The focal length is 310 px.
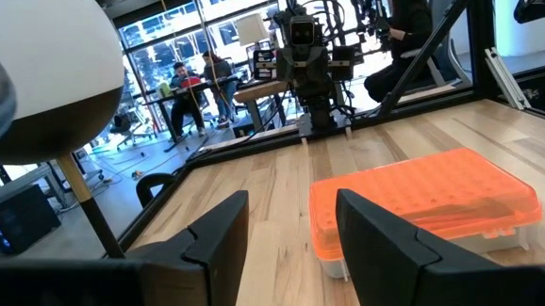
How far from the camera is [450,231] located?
28.4cm

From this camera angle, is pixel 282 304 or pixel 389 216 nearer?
pixel 389 216

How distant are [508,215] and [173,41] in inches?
168.67

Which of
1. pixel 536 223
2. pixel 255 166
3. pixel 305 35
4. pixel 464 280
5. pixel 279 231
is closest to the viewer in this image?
pixel 464 280

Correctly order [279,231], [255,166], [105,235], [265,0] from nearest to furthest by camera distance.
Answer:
1. [105,235]
2. [279,231]
3. [255,166]
4. [265,0]

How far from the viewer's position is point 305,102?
28.53 inches

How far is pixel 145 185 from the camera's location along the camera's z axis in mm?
712

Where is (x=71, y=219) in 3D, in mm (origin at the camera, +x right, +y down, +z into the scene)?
(-2084, 693, 3090)

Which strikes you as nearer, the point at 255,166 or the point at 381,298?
the point at 381,298

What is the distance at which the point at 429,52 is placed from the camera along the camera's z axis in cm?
62.9

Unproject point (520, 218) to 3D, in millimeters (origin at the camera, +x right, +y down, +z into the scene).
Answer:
(221, 59, 274)

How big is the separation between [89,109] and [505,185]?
40.1cm

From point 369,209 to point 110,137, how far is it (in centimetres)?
478.4

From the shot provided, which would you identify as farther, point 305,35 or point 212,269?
point 305,35

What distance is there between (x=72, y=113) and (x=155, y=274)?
29.8 centimetres

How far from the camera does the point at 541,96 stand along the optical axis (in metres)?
0.649

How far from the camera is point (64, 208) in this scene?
3.464m

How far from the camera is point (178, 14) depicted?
154.12 inches

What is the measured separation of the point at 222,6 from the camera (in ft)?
12.711

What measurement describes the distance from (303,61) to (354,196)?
49.9cm

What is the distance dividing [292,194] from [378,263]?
1.486 ft

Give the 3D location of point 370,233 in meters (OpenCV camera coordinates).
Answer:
(0.025, 0.021, 0.079)

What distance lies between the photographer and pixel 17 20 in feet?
0.778
